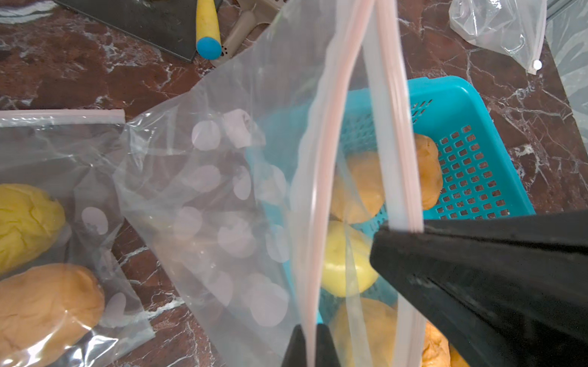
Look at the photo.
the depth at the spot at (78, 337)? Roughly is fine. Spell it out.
Nineteen centimetres.

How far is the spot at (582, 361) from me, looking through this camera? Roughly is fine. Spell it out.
Six centimetres.

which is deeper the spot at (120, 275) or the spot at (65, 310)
The spot at (120, 275).

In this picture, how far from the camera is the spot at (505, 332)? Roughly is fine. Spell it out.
Eight centimetres.

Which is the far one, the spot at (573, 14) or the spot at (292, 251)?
The spot at (573, 14).

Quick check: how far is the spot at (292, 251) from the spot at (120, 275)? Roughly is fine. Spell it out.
Twenty-two centimetres.

